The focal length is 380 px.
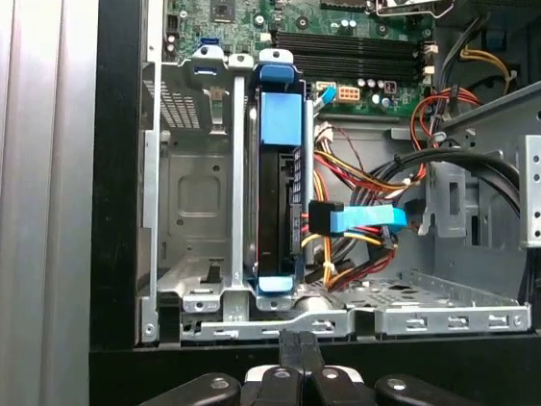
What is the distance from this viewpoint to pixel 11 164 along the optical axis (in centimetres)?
32.3

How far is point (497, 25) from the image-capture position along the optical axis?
1.180 ft

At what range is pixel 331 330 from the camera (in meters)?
0.179

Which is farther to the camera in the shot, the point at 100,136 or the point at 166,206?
the point at 166,206

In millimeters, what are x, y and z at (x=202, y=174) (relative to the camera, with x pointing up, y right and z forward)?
(25, -60, 337)

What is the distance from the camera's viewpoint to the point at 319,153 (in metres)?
0.288

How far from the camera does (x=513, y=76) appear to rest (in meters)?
0.310

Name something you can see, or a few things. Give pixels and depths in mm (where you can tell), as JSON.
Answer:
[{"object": "disk", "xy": [278, 218], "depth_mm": 192}, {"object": "blue flat cable", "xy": [362, 220]}, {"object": "green motherboard", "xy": [252, 14], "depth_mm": 333}, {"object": "blue lip", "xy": [276, 284], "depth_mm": 183}, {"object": "drive cage", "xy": [194, 197], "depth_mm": 335}]

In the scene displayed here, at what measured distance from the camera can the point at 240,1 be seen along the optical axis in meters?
0.332

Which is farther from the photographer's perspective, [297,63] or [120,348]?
[297,63]

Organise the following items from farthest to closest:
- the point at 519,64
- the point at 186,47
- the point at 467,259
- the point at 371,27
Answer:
1. the point at 519,64
2. the point at 371,27
3. the point at 186,47
4. the point at 467,259

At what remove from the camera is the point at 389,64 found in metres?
0.340

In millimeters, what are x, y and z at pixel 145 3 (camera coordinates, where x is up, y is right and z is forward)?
(91, -57, 171)

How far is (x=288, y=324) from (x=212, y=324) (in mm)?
35

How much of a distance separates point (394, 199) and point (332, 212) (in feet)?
0.691

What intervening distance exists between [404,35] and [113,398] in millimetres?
358

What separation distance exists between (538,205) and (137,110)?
209 mm

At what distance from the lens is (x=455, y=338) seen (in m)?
0.183
